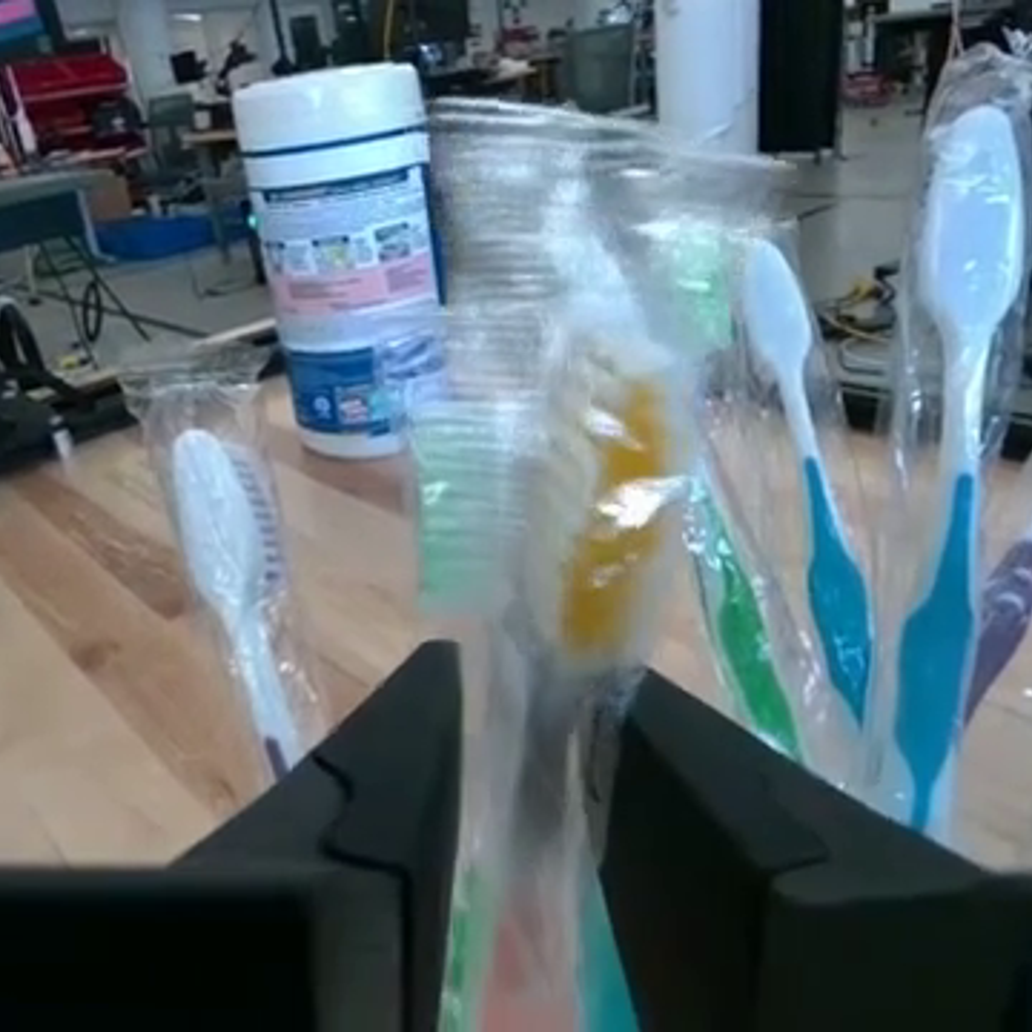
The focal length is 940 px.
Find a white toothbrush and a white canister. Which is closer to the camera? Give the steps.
White toothbrush: pixel (230, 531), depth: about 15.7 cm
White canister: pixel (331, 124), depth: about 48.9 cm
Depths: 15.7 < 48.9
Closer to the camera: white toothbrush
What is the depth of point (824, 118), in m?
5.971
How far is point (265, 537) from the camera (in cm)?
16.0
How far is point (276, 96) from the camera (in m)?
0.492
